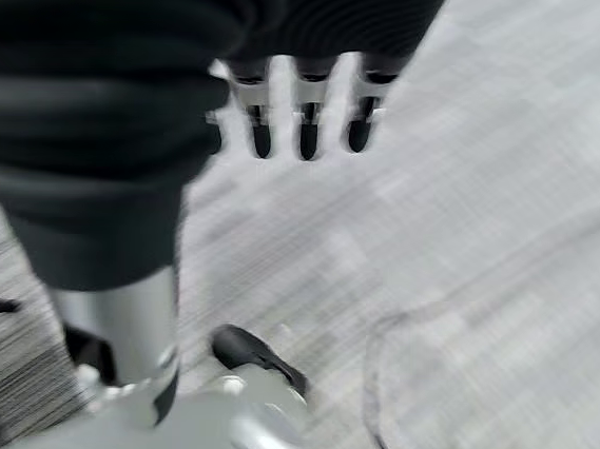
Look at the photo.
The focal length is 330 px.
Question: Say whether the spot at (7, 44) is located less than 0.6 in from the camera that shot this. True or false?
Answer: false

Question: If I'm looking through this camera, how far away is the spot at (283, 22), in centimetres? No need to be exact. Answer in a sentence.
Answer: Relative to the camera, the spot at (283, 22) sits at a depth of 7 cm.

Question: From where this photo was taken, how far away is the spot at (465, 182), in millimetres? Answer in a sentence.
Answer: The spot at (465, 182) is at a depth of 650 mm.

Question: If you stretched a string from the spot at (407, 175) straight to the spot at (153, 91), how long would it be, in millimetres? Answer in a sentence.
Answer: Measured point to point, the spot at (407, 175) and the spot at (153, 91) are 651 mm apart.

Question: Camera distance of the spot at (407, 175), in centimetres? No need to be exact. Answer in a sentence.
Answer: From the lens, the spot at (407, 175) is about 65 cm away.

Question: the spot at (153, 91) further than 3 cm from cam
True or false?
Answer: true

